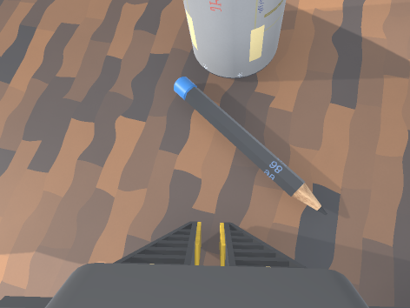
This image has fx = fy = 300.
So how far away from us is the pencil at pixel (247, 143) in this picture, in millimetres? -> 158
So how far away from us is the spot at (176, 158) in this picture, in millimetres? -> 171
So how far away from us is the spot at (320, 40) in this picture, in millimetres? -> 188
